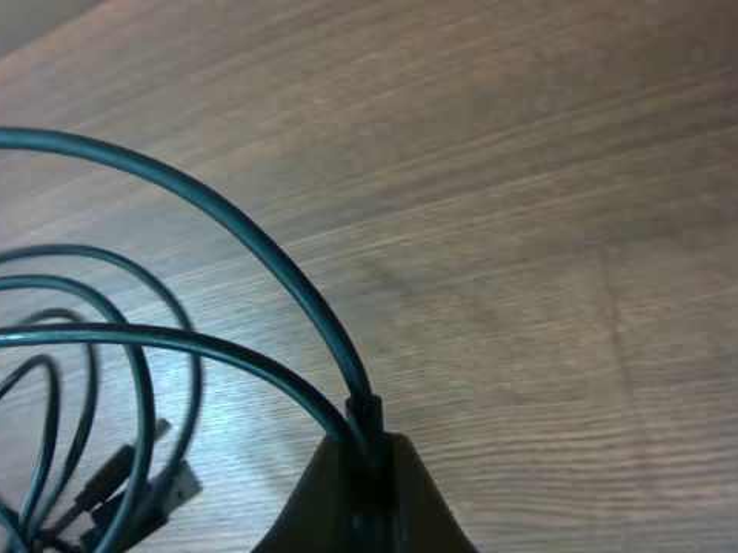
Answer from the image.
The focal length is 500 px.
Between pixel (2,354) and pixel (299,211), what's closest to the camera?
pixel (299,211)
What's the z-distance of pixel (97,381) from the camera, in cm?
28.8
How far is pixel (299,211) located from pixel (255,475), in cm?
13.6
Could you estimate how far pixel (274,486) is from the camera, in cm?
23.7
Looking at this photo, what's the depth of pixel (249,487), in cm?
24.2
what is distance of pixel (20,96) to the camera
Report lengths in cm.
37.8
